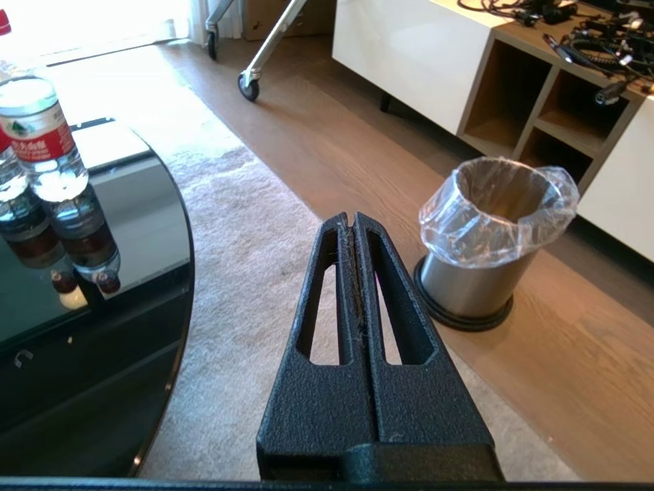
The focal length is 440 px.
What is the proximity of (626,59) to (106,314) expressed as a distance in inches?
41.94

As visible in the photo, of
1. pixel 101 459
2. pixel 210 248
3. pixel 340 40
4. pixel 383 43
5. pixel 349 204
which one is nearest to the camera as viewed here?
pixel 101 459

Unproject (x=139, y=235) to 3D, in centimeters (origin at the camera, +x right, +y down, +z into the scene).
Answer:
(-20.8, -1.1, 48.6)

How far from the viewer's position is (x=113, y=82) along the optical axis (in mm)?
1603

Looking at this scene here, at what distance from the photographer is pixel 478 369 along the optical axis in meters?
0.913

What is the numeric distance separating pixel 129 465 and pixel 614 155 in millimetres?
1070

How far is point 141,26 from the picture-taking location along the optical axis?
189.0cm

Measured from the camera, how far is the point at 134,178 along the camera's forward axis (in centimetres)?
55.4

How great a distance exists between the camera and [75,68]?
1651mm

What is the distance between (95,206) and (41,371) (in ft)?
0.696

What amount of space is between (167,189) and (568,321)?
0.915m

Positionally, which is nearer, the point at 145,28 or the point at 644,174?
the point at 644,174

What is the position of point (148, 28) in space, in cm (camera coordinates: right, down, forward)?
(-77.2, -93.6, 190.5)

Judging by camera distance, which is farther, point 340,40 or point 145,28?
point 145,28

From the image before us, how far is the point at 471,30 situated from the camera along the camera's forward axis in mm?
1147

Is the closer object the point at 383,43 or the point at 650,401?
the point at 650,401

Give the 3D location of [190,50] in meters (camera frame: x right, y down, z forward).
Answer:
(-0.569, -0.808, 1.837)

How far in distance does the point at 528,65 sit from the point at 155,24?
4.944ft

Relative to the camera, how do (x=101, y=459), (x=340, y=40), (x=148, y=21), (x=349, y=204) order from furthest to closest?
(x=148, y=21) → (x=340, y=40) → (x=349, y=204) → (x=101, y=459)

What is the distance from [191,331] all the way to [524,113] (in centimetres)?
114.2

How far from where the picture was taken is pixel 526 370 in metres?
0.920

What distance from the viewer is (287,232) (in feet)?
3.759

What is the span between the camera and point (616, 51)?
97.3 cm
